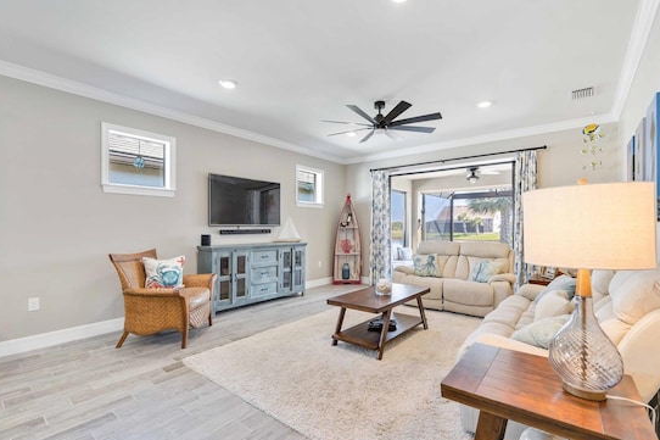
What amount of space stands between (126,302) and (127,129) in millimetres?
2041

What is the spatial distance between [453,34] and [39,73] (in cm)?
385

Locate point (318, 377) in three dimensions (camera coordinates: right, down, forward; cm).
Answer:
(-9, 122, 252)

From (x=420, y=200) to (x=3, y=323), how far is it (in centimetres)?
818

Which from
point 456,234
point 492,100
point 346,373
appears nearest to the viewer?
point 346,373

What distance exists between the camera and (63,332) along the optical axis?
3.39 m

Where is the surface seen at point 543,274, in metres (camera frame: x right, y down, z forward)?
(2.97, 0.76, 4.40)

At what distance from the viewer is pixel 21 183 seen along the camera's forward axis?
3.17 m

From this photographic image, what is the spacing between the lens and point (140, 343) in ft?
10.9

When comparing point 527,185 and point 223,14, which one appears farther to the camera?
point 527,185

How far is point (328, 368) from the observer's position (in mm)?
2671

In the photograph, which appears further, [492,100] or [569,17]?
[492,100]

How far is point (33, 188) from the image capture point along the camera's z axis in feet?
10.6

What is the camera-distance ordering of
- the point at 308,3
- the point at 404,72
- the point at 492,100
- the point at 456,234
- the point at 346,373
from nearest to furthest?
the point at 308,3
the point at 346,373
the point at 404,72
the point at 492,100
the point at 456,234

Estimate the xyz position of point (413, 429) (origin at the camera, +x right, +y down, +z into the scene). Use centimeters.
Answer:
(49, 122, 186)

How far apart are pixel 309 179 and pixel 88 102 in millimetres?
3646

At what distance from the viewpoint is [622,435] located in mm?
909

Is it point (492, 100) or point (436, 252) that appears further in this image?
point (436, 252)

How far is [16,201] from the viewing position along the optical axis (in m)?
3.14

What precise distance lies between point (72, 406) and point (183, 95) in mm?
3058

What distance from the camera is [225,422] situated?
2002 millimetres

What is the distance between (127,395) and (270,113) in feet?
11.0

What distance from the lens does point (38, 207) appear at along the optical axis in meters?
3.26
